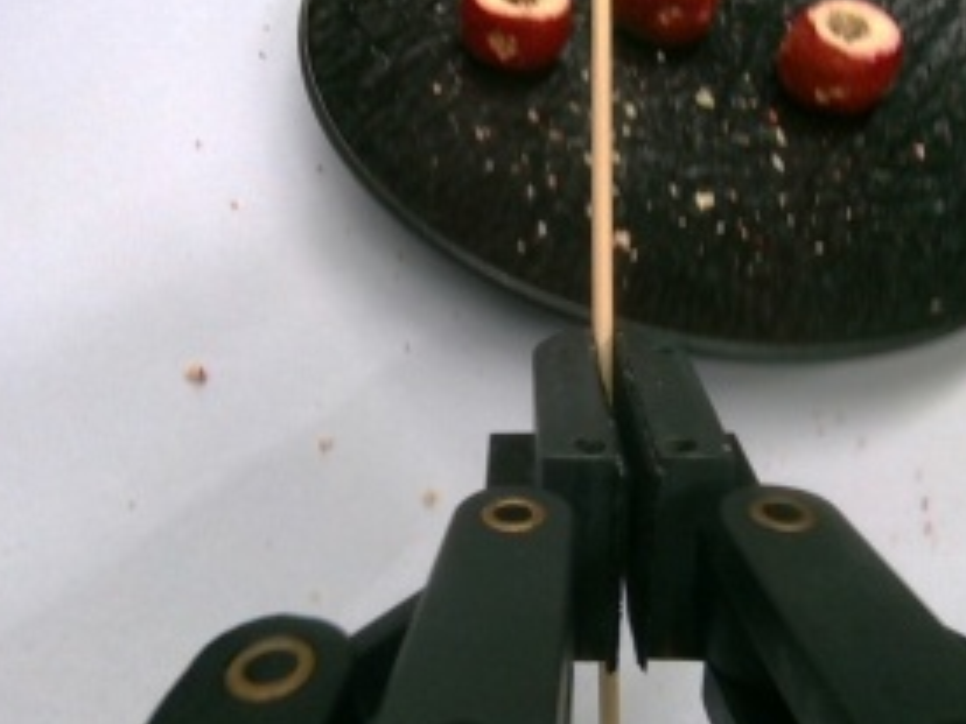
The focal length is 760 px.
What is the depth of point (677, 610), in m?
0.075
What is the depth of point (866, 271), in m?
0.172
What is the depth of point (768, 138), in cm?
20.2
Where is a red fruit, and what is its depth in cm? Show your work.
Position in the image: (841, 43)
Edges: (778, 55), (901, 55)
Size in the image = 901 - 778 = 123 px
Physical size ~ 3.1 cm
Distance = focal length * physical size / size in the image = 760 * 3.1 / 123 = 19.2 cm
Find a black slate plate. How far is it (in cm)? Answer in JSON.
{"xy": [827, 236], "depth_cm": 18.2}
